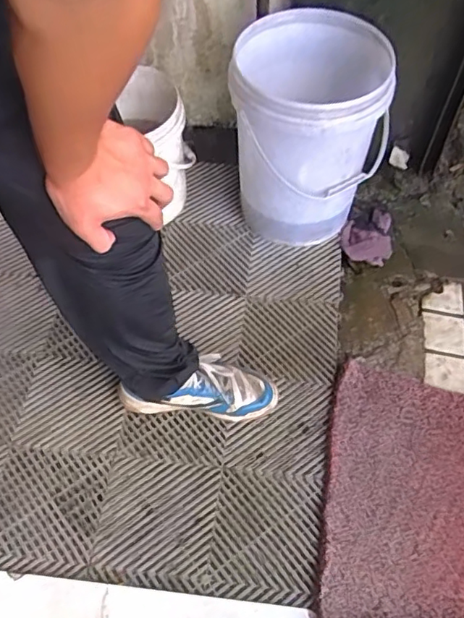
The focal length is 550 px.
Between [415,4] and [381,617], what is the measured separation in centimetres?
119.6

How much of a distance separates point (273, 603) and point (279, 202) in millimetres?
787

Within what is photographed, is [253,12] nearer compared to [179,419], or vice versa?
[179,419]

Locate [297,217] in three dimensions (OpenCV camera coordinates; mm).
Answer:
(141, -188, 1237)

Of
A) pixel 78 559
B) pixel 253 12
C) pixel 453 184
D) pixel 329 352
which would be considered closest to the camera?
pixel 78 559

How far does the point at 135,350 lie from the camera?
874mm

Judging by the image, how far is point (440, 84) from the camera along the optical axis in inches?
53.83

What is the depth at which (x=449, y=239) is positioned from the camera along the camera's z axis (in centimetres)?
145.3

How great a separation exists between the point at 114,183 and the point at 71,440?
59.6 centimetres

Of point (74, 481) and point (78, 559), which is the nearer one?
point (78, 559)

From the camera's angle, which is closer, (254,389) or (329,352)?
(254,389)

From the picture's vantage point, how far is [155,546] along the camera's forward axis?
89.8cm

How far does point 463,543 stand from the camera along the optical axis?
94.9cm

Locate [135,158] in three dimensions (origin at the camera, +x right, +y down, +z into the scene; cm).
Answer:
(-10.1, -15.3, 61.7)

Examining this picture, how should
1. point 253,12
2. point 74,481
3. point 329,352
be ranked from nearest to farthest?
point 74,481 → point 329,352 → point 253,12

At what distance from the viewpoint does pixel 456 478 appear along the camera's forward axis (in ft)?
3.353

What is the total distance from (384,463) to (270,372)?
28.6 centimetres

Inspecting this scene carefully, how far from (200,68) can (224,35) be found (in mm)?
100

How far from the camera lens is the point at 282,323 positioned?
120.2cm

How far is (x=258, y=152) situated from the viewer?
3.696 ft

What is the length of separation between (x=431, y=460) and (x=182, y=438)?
0.488 meters

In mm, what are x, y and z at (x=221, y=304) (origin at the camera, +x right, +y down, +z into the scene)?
(-22, -2, 1241)

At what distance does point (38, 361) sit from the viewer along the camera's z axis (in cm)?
113.8
